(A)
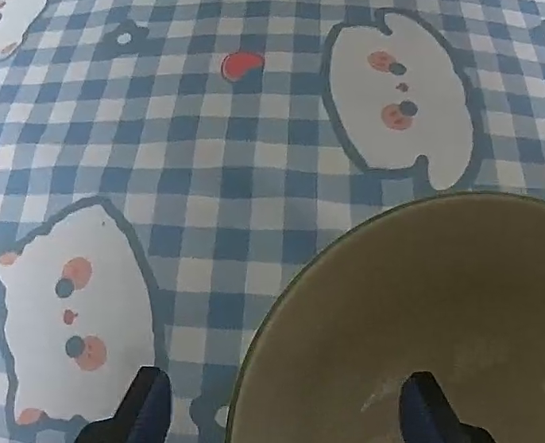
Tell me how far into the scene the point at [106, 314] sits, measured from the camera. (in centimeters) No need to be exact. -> 20 cm
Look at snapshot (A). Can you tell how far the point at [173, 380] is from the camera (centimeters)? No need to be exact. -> 19 cm
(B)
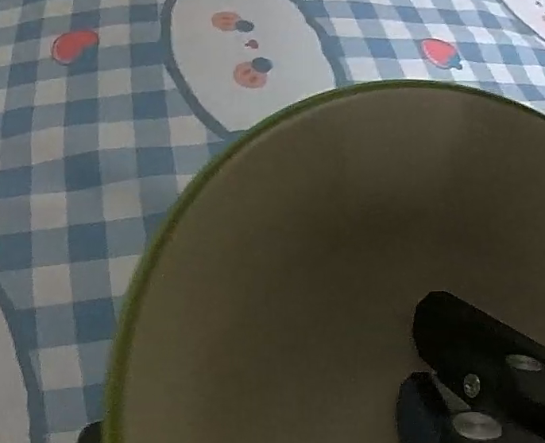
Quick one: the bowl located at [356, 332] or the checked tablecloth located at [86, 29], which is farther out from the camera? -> the checked tablecloth
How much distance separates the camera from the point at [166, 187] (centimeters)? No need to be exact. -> 18 cm
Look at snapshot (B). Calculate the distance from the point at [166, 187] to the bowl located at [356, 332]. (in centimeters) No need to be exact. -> 10 cm
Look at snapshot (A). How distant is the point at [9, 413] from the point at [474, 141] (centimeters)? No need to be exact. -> 25 cm
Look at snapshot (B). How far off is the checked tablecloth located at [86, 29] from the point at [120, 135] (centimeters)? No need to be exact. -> 7 cm
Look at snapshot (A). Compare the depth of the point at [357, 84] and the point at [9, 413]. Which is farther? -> the point at [357, 84]
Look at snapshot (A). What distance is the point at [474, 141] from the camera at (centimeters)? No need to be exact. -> 22 cm
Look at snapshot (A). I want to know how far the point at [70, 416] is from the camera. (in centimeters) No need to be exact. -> 18 cm
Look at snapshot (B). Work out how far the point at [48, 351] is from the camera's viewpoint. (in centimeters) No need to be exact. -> 15 cm
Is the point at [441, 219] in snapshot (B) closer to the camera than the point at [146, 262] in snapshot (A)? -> yes
